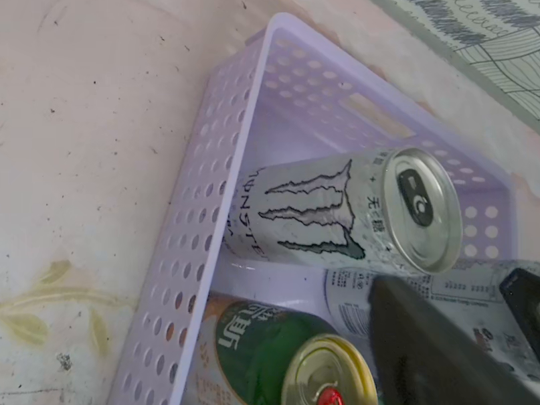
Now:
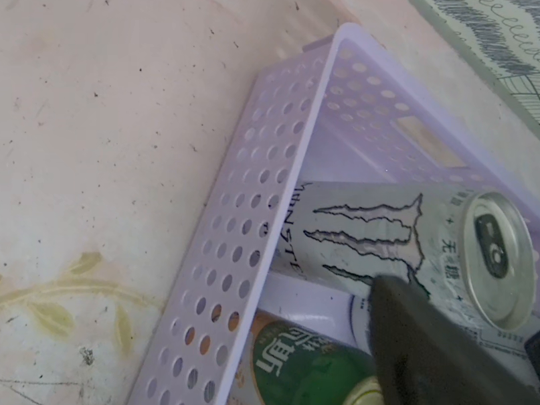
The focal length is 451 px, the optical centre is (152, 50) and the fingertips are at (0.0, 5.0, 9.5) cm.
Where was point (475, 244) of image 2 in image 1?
[398, 197]
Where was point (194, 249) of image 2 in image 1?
[161, 246]
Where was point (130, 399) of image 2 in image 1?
[110, 398]
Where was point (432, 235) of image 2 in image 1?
[359, 195]
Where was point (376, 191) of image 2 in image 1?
[315, 165]
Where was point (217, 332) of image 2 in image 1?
[180, 317]
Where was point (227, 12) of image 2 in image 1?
[175, 18]
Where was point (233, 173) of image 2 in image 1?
[192, 168]
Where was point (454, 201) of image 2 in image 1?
[376, 161]
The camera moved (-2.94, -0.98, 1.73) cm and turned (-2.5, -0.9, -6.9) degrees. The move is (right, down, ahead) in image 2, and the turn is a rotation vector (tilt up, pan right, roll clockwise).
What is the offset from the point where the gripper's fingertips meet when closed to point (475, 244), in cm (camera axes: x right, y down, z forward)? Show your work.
Match in image 1: (398, 197)
Lens distortion: small
With the camera's turn undone = (398, 197) rotated by (2.5, 0.9, 6.9) degrees = (385, 205)
Shift in x = 385 − 475 = -90 px
Pixels from centre = 385 − 152 = 233 px
Depth = (focal length × move right − pixels from centre × move ahead) / shift = (451 × (-2.94) − 233 × 1.73) / (-90) = (-1325.94 − 403.09) / (-90) = -1729.03 / (-90) = 19.2 cm
Right of the camera ≈ 13.8 cm
Down from the camera ≈ 7.7 cm
Offset = (right, down, depth) − fingertips = (13.8, 7.7, 19.2) − (0.0, 5.0, 9.5) = (13.8, 2.7, 9.7) cm
Would closing now pinch that exact spot? no
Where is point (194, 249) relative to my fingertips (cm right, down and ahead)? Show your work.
Match in image 1: (161, 246)
Lens distortion: small
With the camera's turn undone = (161, 246) rotated by (2.5, 0.9, 6.9) degrees = (146, 223)
Shift in x = 146 − 194 = -48 px
Pixels from centre = 146 − 152 = -6 px
Depth = (focal length × move right − pixels from centre × move ahead) / shift = (451 × (-2.94) − (-6) × 1.73) / (-48) = (-1325.94 − (-10.38)) / (-48) = -1315.56 / (-48) = 27.4 cm
Right of the camera ≈ 2.6 cm
Down from the camera ≈ 11.4 cm
Offset = (right, down, depth) − fingertips = (2.6, 11.4, 27.4) − (0.0, 5.0, 9.5) = (2.6, 6.4, 17.9) cm
Would closing now pinch that exact spot? no
